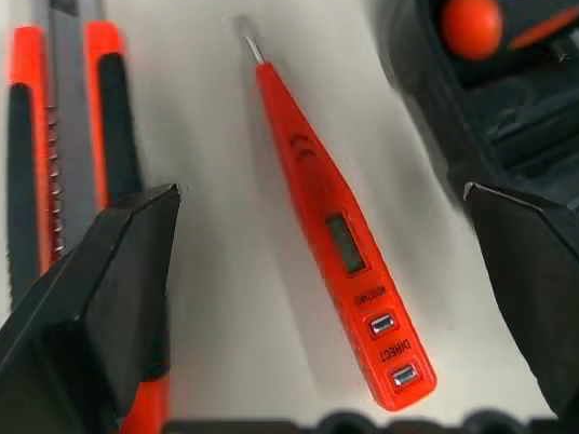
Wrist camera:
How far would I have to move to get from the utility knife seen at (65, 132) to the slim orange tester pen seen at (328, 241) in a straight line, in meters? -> 0.076 meters
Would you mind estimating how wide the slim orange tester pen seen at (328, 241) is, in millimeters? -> Maybe 17 millimeters.
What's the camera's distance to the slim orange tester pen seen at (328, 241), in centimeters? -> 11.7 centimeters or so.
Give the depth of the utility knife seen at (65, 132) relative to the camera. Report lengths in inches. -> The depth is 4.4 inches.
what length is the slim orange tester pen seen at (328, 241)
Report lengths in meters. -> I'd guess 0.114 meters.
